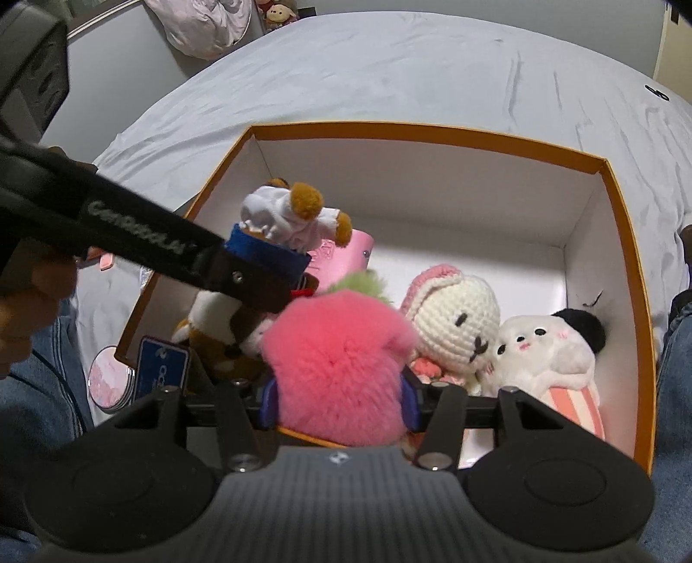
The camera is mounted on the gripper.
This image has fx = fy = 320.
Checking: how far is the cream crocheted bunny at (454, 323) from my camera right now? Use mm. 161
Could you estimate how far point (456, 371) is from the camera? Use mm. 166
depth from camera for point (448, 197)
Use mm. 234
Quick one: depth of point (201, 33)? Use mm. 1087
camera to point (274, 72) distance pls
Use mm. 564
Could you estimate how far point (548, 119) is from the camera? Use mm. 361
